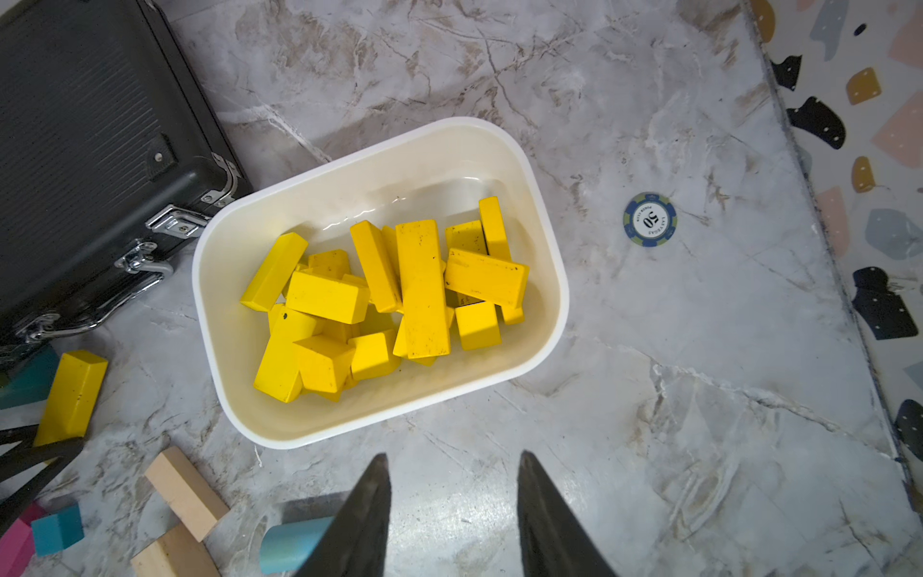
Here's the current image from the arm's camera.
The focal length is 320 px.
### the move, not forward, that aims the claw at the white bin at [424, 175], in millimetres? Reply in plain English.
26 mm to the left and 46 mm up in the tool frame.

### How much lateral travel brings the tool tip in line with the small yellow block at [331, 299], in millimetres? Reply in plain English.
87 mm to the left, roughly.

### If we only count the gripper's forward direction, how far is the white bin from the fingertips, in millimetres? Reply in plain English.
About 208 mm along the axis.

